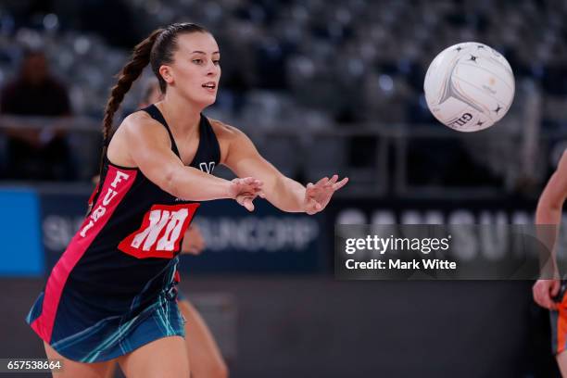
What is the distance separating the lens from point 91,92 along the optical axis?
17.3 m

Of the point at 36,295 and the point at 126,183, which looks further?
the point at 36,295

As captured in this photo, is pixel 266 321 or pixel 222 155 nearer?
pixel 222 155

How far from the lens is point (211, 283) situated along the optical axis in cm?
1387

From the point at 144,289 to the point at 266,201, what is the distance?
6215 millimetres

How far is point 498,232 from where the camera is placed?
13.8 m

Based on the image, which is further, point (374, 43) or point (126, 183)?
point (374, 43)

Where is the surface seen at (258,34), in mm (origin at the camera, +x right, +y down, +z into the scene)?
(-293, -1773, 21344)

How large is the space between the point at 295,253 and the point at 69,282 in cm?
650

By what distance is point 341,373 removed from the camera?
563 inches

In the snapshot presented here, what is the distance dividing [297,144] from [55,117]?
78.4 inches

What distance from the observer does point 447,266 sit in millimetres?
9000

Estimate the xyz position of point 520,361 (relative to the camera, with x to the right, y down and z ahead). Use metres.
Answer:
(1.86, 1.36, 14.57)

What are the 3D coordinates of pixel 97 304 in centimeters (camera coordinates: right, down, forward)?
(-74, 46, 741)

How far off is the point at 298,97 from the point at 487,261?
9126 mm

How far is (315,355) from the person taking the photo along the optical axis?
46.9ft

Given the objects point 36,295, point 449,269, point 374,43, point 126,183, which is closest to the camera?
point 126,183

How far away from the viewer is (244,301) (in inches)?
554

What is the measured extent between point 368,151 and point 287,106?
4.79 m

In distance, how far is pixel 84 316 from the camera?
7410mm

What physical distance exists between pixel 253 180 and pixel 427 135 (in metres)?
8.31

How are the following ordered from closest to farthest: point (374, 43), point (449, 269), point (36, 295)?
point (449, 269) → point (36, 295) → point (374, 43)

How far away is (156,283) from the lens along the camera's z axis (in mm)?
7613
